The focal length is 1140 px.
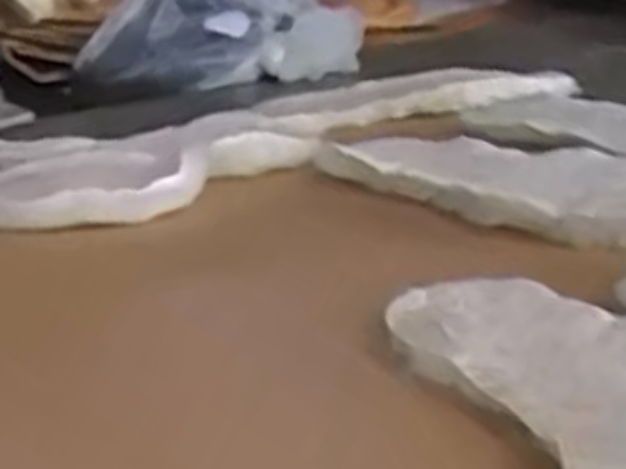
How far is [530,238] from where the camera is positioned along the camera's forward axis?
56.7cm

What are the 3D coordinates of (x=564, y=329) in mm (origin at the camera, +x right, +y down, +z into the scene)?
(95, 36, 421)

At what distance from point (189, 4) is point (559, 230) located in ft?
1.831

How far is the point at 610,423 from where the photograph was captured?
34.3cm

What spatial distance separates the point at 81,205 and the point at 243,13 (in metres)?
0.383

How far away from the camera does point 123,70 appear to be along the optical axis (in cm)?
103.2

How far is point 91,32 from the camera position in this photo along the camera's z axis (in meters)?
1.047

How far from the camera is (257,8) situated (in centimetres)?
102.4

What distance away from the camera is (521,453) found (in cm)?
36.7

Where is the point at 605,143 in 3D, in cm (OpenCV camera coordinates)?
(17.3, -5.4, 65.9)

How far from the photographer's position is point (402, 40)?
4.054 ft

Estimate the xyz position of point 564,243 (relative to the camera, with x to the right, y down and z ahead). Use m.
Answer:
(0.124, 0.004, 0.549)

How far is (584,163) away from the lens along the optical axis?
634 millimetres

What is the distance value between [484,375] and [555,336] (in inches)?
1.50

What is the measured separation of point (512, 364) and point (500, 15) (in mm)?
1007

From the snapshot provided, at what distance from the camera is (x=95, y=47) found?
1.038 metres
